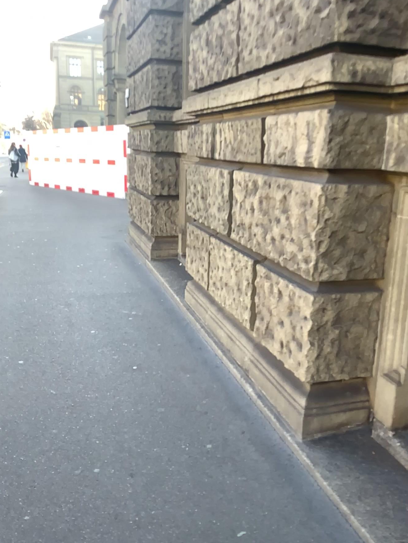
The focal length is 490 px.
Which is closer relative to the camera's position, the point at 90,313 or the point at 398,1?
the point at 398,1

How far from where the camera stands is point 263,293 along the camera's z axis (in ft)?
9.07

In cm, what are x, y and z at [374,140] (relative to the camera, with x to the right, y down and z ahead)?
(74, -57, 210)

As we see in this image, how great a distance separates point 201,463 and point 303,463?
1.54 feet

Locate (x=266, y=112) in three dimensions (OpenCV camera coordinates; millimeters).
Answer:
(342, -875, 2663)

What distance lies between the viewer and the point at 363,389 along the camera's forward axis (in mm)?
2536

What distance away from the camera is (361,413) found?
247 centimetres

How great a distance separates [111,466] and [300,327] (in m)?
1.10

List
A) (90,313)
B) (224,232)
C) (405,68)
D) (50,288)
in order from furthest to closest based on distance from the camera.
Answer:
(50,288)
(90,313)
(224,232)
(405,68)

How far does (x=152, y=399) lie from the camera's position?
2889 millimetres

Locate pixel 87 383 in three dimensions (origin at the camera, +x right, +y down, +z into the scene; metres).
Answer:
(-0.72, 0.70, 3.08)

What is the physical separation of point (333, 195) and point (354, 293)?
48 centimetres

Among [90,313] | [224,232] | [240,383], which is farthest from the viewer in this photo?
[90,313]

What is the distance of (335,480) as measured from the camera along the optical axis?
214cm

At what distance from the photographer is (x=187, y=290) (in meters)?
4.43

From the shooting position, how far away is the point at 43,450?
241 cm

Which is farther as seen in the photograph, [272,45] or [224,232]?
[224,232]

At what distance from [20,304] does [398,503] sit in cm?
362

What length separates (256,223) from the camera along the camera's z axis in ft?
9.28

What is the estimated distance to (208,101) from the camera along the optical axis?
11.6 ft

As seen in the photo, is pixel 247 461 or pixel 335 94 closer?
pixel 335 94

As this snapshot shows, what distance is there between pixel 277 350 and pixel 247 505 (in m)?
0.83

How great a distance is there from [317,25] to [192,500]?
6.87 feet
